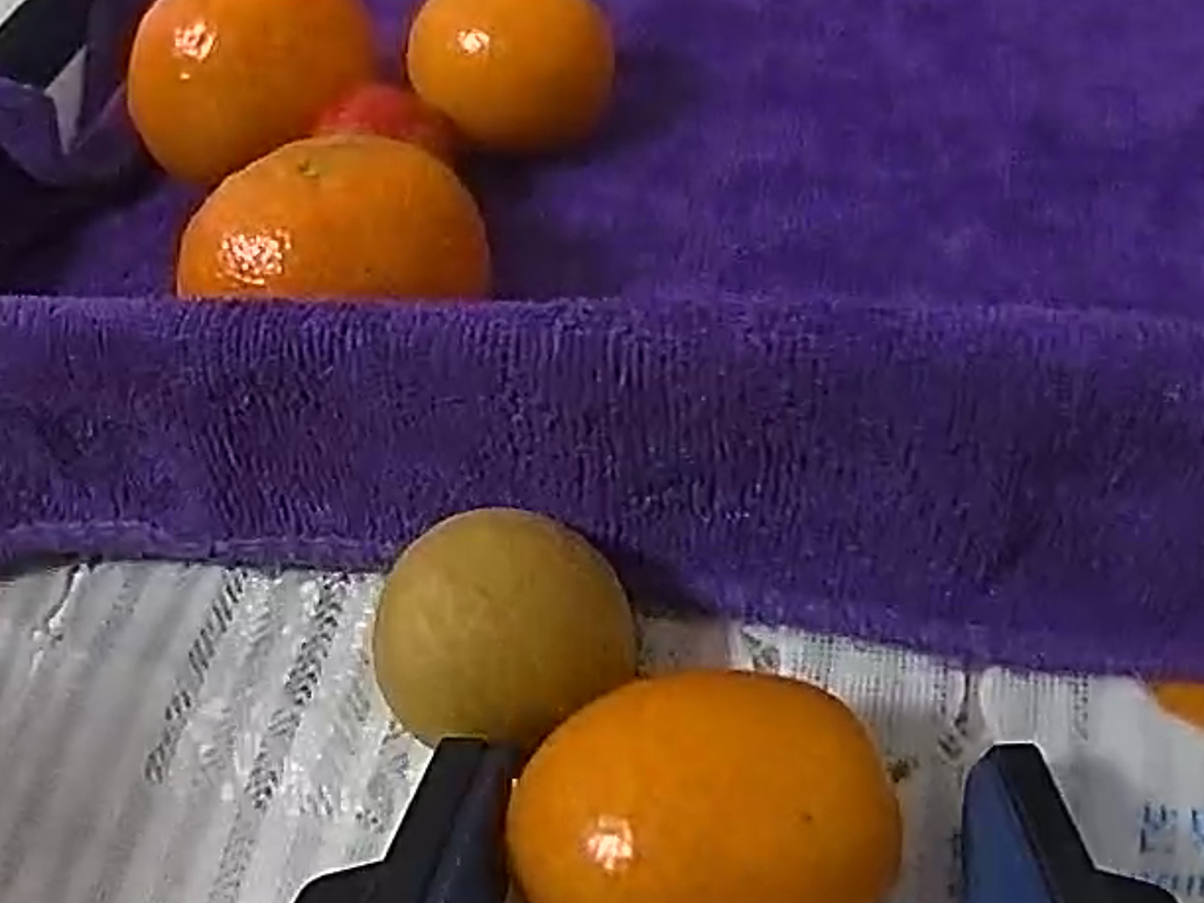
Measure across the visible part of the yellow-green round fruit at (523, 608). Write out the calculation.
True span ~ 2.7 cm
Opposite edges: (389, 703), (600, 554)
Span in the image = sqrt((600 - 389)**2 + (703 - 554)**2) = 258 px
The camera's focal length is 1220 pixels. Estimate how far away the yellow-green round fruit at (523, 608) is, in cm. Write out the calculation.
Depth = focal length * true span / span in the image = 1220 * 2.7 / 258 = 12.8 cm
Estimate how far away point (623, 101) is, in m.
0.203
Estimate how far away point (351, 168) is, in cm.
14.7
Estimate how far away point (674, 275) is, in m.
0.174
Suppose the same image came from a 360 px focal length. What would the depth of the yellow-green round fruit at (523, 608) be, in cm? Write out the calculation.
Depth = focal length * true span / span in the image = 360 * 2.7 / 258 = 3.8 cm
